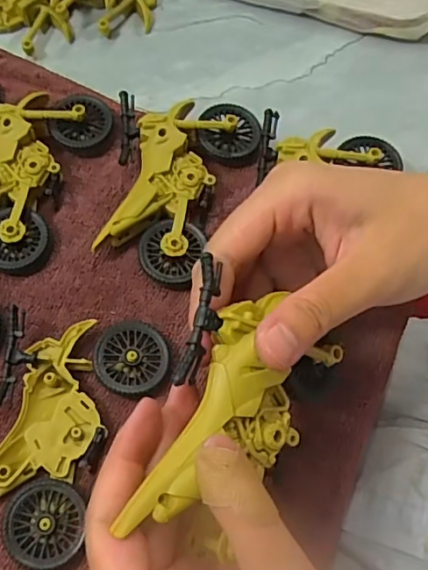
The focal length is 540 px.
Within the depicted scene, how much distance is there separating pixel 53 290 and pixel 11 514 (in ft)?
0.373

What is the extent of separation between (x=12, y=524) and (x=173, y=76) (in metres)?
0.284

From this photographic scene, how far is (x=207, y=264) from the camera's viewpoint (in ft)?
0.642

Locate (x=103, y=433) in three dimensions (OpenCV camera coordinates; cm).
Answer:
(-5.2, 6.9, 24.2)

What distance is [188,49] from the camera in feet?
1.227

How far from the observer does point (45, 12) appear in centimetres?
36.6

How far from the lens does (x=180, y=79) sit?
0.360 metres

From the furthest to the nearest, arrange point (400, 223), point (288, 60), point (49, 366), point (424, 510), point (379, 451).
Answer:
point (288, 60)
point (379, 451)
point (424, 510)
point (49, 366)
point (400, 223)

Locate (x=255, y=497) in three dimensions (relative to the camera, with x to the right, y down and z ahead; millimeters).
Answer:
(12, 64, 156)

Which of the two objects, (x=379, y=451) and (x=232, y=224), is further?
(x=379, y=451)

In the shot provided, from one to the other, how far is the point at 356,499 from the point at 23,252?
245 mm

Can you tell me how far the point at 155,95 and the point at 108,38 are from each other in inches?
2.21

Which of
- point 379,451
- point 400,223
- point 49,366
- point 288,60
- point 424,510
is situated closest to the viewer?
point 400,223

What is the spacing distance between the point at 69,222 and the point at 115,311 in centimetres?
6.1

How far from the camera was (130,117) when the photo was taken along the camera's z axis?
1.040ft

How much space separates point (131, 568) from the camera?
0.149 metres

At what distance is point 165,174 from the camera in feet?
0.979

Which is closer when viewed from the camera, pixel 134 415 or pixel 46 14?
pixel 134 415

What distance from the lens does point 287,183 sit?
0.667 ft

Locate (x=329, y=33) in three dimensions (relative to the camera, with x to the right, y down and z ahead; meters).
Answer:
(0.076, -0.167, 0.388)

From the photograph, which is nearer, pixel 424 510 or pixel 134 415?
pixel 134 415

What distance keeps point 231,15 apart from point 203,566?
13.77 inches

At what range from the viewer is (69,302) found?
0.910 ft
